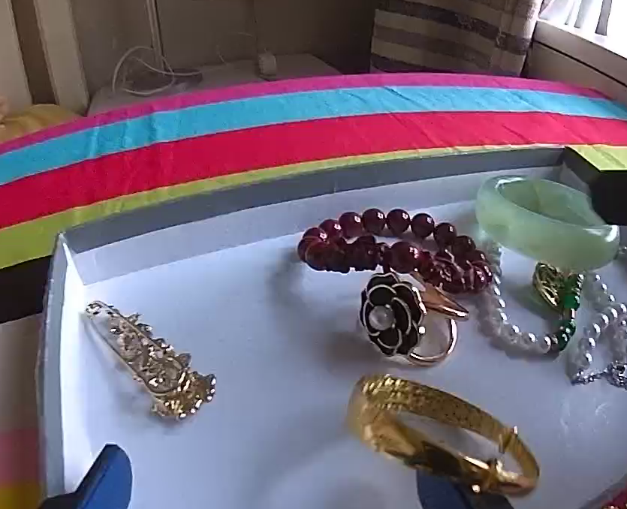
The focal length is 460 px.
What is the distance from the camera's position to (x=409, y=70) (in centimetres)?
80.9

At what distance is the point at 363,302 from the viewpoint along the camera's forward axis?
0.169 m

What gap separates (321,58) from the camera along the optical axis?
1.078 metres

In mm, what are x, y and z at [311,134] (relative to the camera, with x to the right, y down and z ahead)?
(-1, -86, 323)

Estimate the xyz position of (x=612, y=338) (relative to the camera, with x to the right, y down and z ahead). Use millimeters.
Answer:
(134, 31, 173)

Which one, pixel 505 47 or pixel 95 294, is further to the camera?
pixel 505 47

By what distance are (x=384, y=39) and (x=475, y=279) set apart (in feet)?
2.547

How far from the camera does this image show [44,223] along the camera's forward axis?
0.784 ft

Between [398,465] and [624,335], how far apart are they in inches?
4.85

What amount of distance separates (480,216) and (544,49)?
0.601 metres

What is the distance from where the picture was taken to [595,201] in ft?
0.462

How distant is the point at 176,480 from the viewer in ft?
0.408

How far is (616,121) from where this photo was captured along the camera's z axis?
43.6 cm

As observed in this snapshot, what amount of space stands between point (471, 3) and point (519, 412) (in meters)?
0.806

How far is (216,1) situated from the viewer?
2.989 ft

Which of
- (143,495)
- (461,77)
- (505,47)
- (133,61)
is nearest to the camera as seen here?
(143,495)

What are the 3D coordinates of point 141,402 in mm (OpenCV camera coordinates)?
(-59, 50, 145)

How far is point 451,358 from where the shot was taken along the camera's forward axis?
0.165 meters

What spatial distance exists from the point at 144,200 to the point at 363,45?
3.295 ft

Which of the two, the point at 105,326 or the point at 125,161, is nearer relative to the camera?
the point at 105,326

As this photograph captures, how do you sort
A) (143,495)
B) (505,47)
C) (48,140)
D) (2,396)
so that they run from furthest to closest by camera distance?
(505,47), (48,140), (2,396), (143,495)

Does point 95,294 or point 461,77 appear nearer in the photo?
point 95,294

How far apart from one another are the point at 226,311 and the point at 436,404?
89 millimetres
